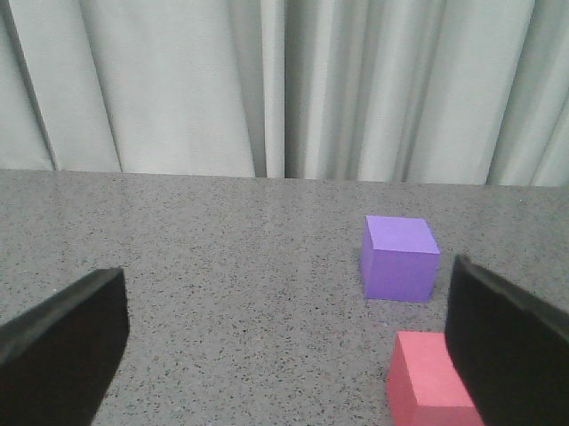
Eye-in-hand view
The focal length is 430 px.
Query: width check, the purple cube seen at 401,258 vs 20 centimeters: is it wider
Reply YES or NO.
Result: NO
Query: How far into the scene is the pink-red cube seen at 430,380, counting from the camera? (Unit: cm)
Result: ~27.7 centimeters
Query: What's the depth of the purple cube seen at 401,258 in this frame? (Unit: cm)
Result: ~40.1 centimeters
